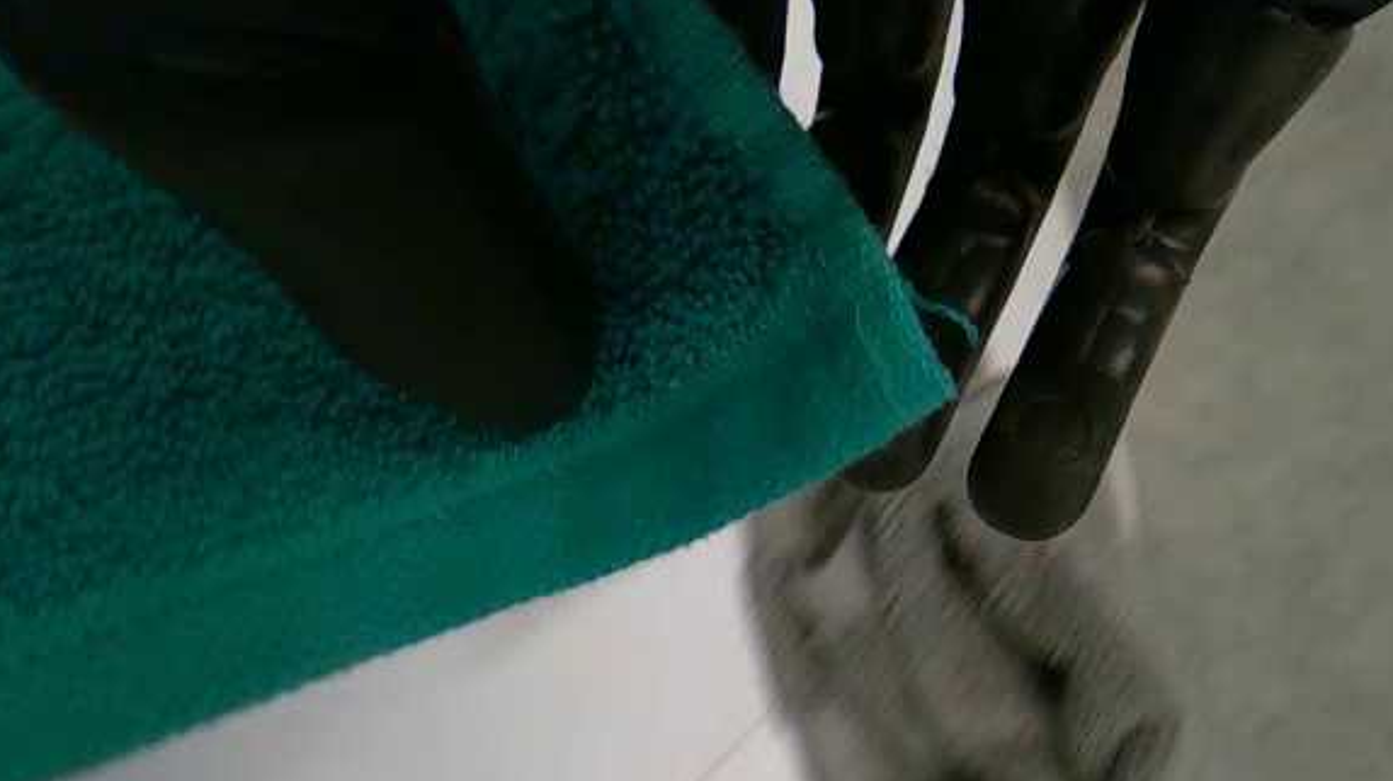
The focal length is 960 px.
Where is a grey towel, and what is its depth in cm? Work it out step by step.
Position in the image: (976, 699)
Edges: (798, 742), (1137, 629)
Span in the image = sqrt((1137 - 798)^2 + (742 - 629)^2) = 357 px
Real span: about 10.0 cm
Depth = focal length * real span / span in the image = 960 * 10.0 / 357 = 26.9 cm
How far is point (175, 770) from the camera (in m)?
0.158
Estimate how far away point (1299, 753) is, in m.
0.661
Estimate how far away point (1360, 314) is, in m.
0.549
